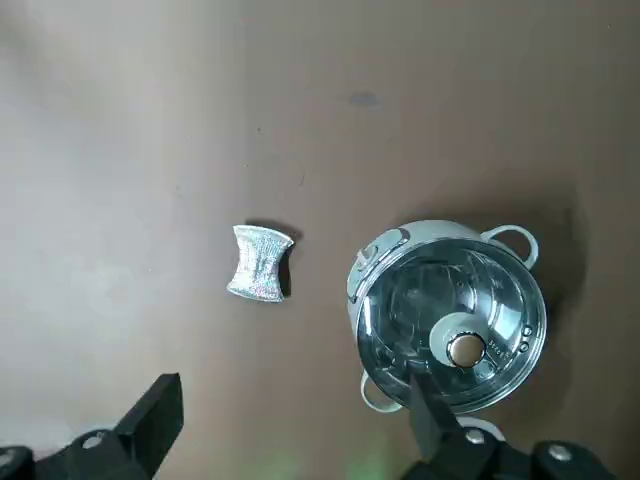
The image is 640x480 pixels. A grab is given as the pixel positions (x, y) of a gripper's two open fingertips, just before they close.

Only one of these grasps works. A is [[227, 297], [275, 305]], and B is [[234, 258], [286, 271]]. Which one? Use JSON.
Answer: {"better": "B", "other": "slips"}

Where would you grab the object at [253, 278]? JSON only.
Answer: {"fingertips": [[234, 258], [286, 267]]}

